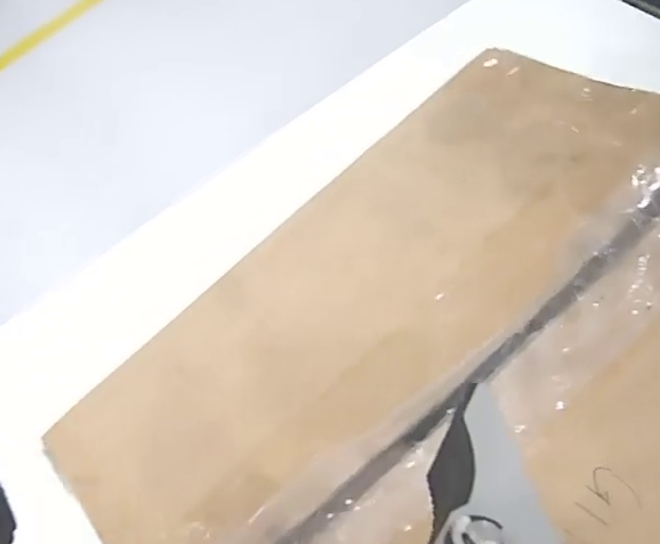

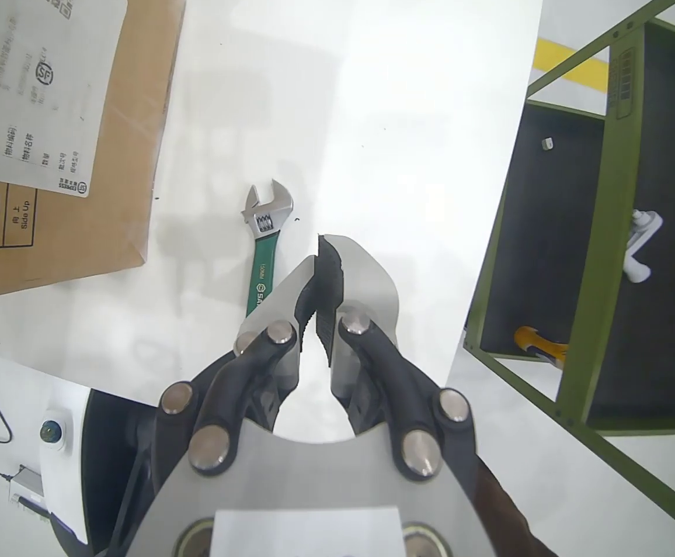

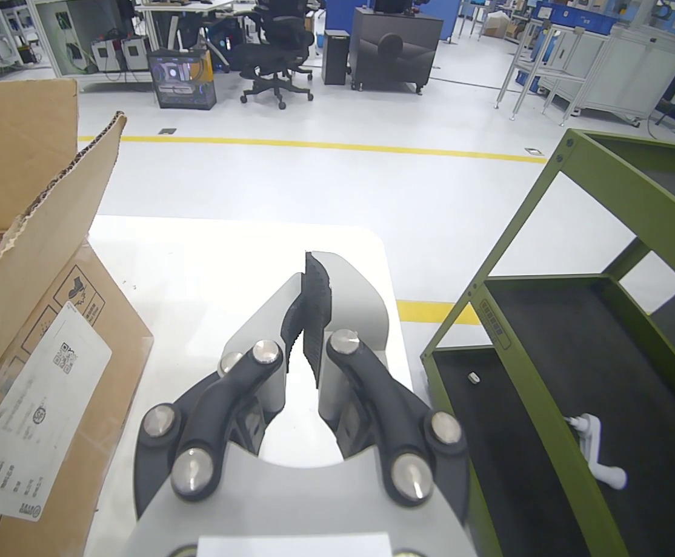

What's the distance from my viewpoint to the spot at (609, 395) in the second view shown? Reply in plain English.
Somewhere near 19.2 inches.
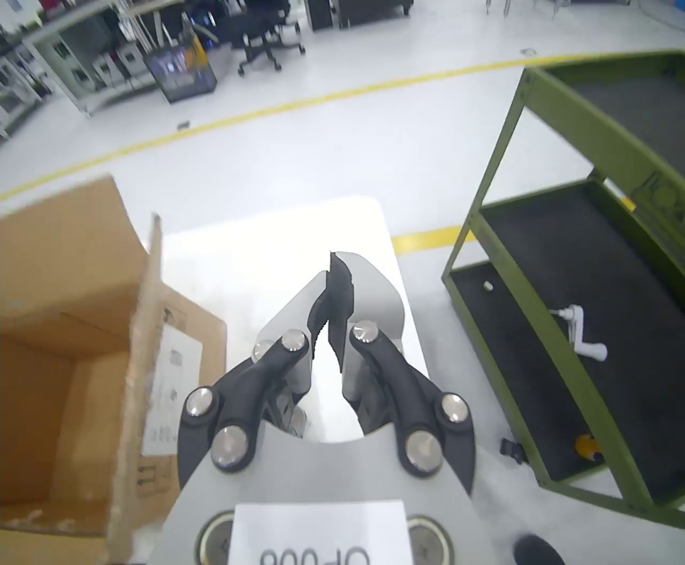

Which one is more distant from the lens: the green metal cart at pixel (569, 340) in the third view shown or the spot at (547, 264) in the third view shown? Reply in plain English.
The spot at (547, 264) in the third view shown, by depth.
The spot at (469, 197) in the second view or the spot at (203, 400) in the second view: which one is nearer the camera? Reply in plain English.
The spot at (203, 400) in the second view.
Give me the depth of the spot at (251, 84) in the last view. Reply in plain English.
89.3 inches from the camera.
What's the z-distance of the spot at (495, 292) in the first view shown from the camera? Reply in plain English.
The spot at (495, 292) in the first view shown sits about 9.4 inches away.
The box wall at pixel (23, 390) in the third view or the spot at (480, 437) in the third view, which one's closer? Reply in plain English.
It looks like the box wall at pixel (23, 390) in the third view is nearer.
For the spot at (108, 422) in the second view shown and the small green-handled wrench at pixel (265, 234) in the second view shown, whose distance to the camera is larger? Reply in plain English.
That's the spot at (108, 422) in the second view shown.
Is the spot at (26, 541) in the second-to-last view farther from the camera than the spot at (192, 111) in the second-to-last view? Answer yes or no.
No
